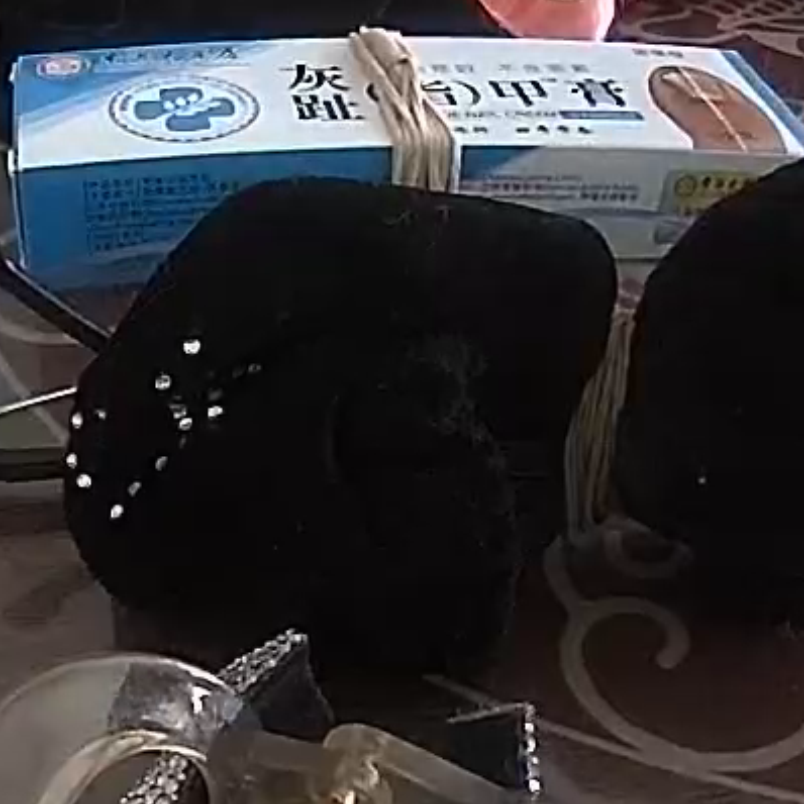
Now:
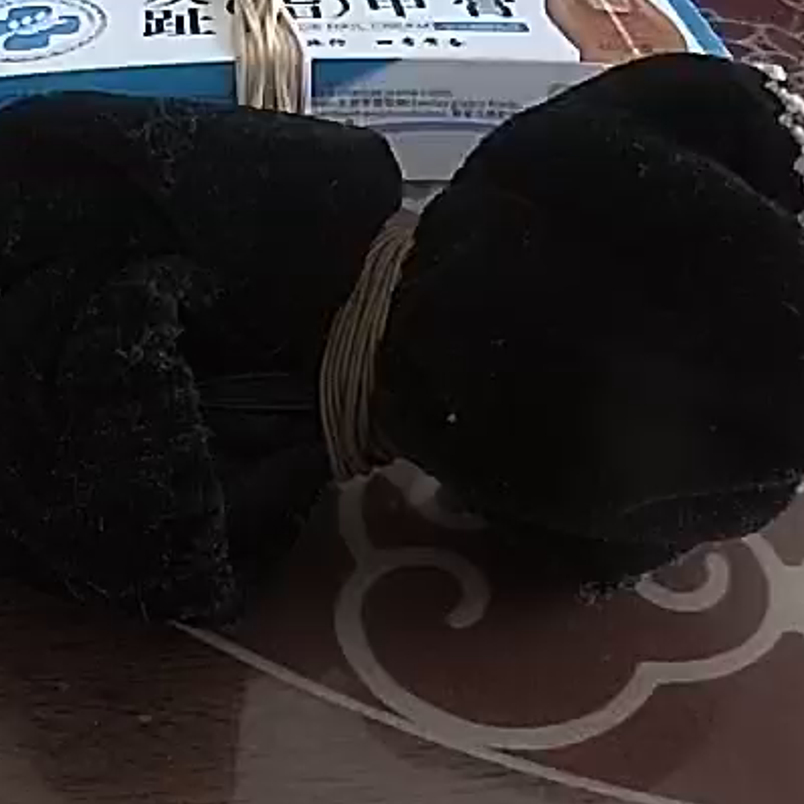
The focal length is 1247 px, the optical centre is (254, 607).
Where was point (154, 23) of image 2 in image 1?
[304, 107]
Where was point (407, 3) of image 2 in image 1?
[529, 91]
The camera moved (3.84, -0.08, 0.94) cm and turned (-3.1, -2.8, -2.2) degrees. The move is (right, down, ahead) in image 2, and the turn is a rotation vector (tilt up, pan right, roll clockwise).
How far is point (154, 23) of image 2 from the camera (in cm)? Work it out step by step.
Same point in image 1: (304, 107)
Lens distortion: too large to triangulate
Estimated depth ≈ 18.9 cm
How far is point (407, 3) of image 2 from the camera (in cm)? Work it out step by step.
Same point in image 1: (529, 91)
Lens distortion: too large to triangulate
Estimated depth ≈ 19.4 cm
